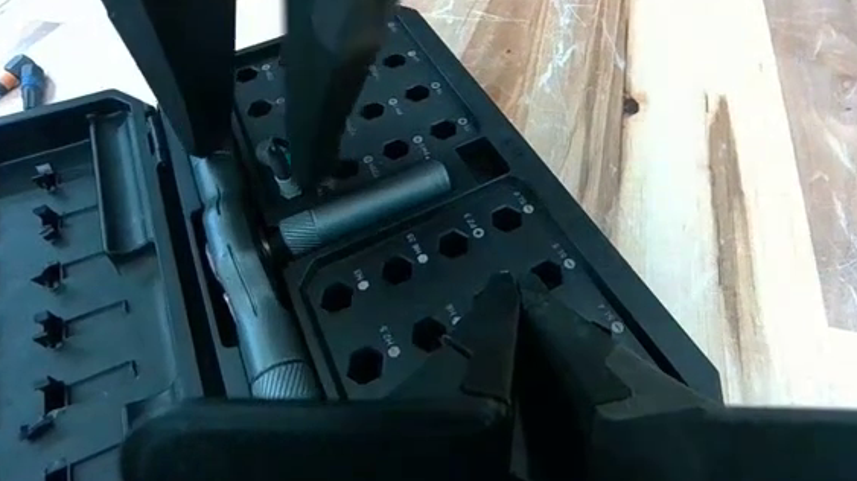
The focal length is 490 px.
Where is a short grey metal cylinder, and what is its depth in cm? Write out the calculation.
Location: (315, 226)
Opposite edges: (284, 240), (448, 173)
Span in the image = √((448 − 284)² + (240 − 173)²) = 177 px
Real span ≈ 4.5 cm
Distance from the camera = focal length × real span / span in the image = 490 × 4.5 / 177 = 12.5 cm
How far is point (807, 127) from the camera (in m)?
0.179
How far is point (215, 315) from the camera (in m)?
0.114
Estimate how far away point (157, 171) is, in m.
0.141
